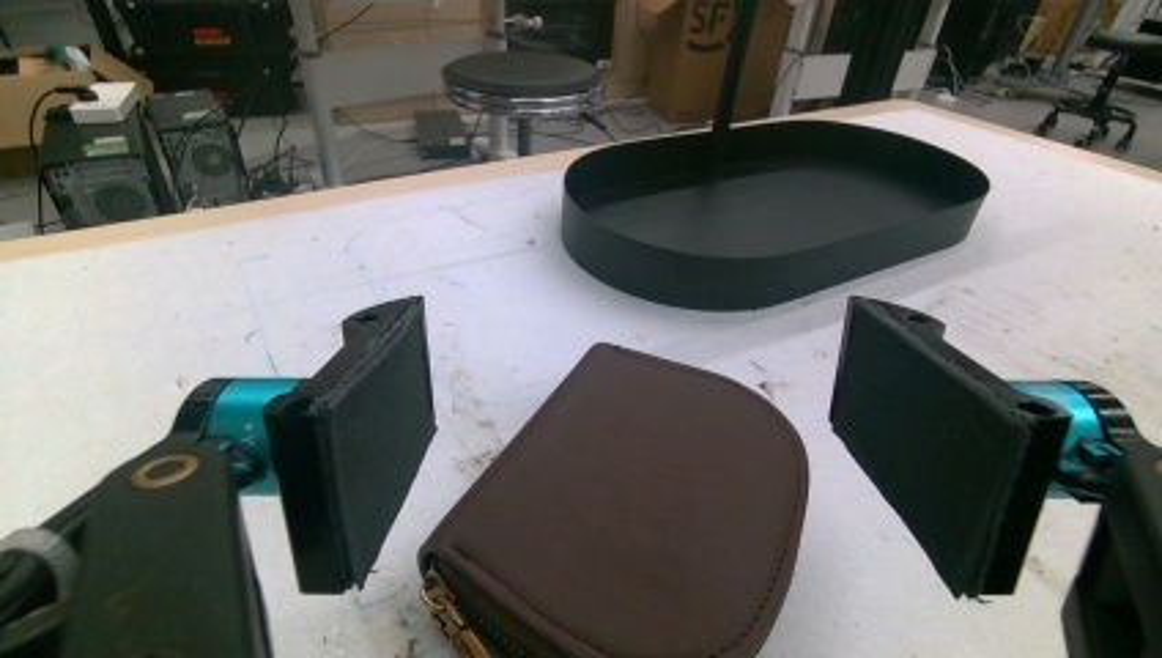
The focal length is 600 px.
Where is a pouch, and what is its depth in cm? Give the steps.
Location: (631, 514)
Edge pixels: (459, 500), (807, 500)
Span in the image = 807 - 459 = 348 px
Actual span ≈ 9.6 cm
Distance = focal length · actual span / span in the image = 600 · 9.6 / 348 = 16.6 cm
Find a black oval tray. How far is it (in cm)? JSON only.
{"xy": [779, 204], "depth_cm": 40.1}
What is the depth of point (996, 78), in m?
3.48
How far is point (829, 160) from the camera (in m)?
0.47
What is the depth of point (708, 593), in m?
0.14
